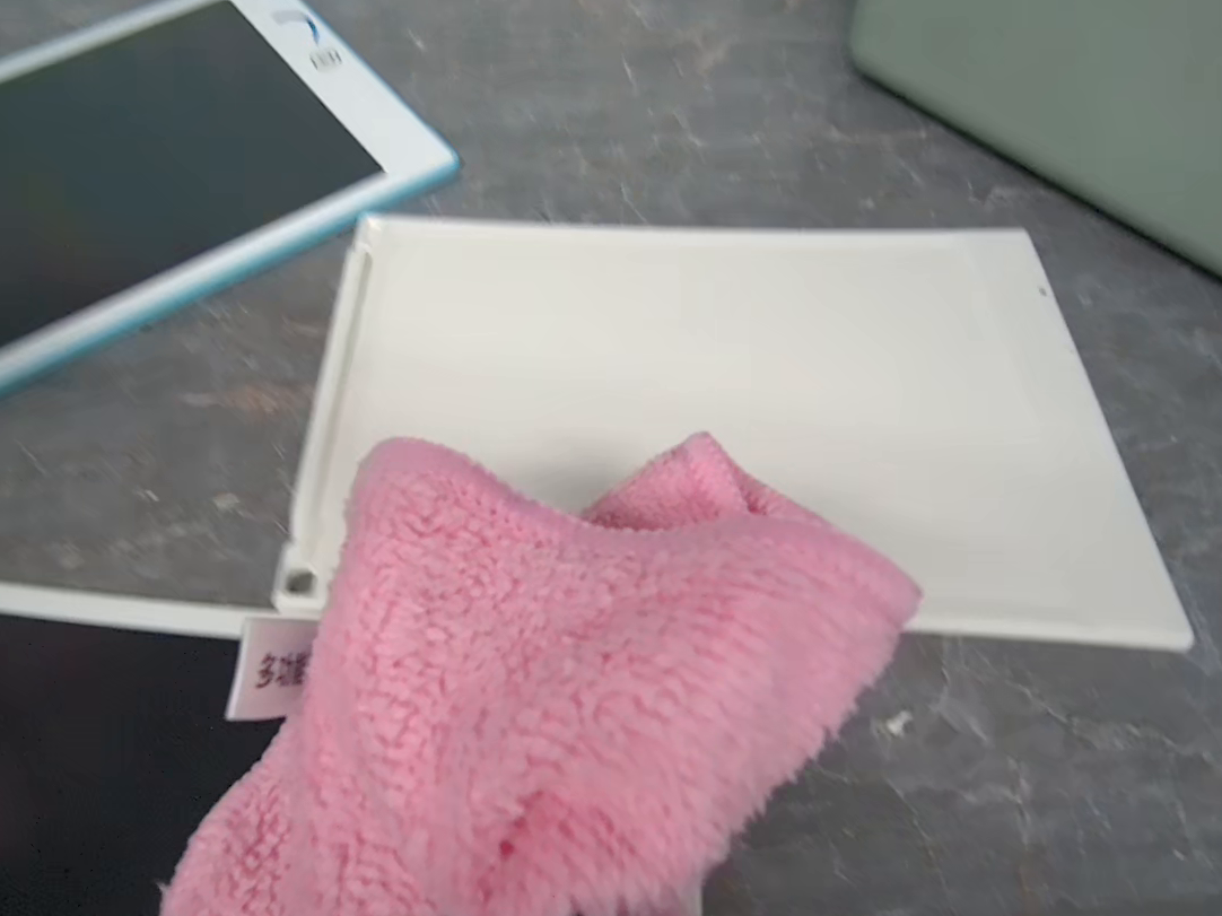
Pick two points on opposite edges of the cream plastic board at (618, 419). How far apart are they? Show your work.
True size ≈ 26.7 cm
Edge pixels: (315, 406), (1113, 441)
Size in pixels = √((1113 − 315)² + (441 − 406)²) = 799 px
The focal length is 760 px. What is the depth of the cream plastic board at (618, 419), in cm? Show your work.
Depth = focal length × true size / size in pixels = 760 × 26.7 / 799 = 25.4 cm
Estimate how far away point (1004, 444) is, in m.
0.248
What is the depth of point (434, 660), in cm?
10.3
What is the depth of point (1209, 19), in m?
0.231
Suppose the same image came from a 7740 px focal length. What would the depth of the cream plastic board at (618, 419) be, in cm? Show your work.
Depth = focal length × true size / size in pixels = 7740 × 26.7 / 799 = 258.6 cm
